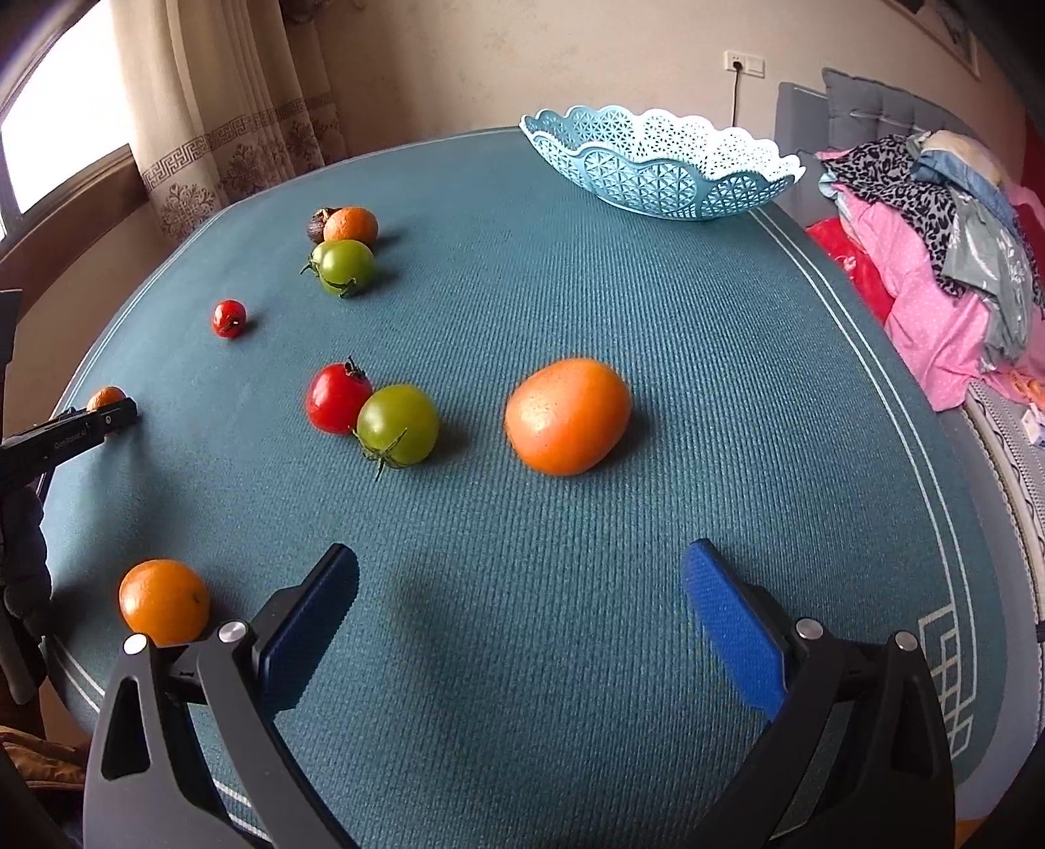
- As the camera sees it, on which side, right or left, is the red tomato at (x=339, y=390) free to be touched without a sideways swipe also catching the bigger orange fruit at (x=567, y=414)? Format: JSON
- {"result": "left"}
- Hit the red tomato at (x=339, y=390) from its right side, as seen in the image: would it move toward the picture's middle? Format: JSON
- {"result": "no"}
- To check whether a tray fits between them, you run a ruler from the bigger orange fruit at (x=567, y=414) toward the glossy green tomato at (x=397, y=426). Which way in the picture does it point, right or left? Format: JSON
- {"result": "left"}
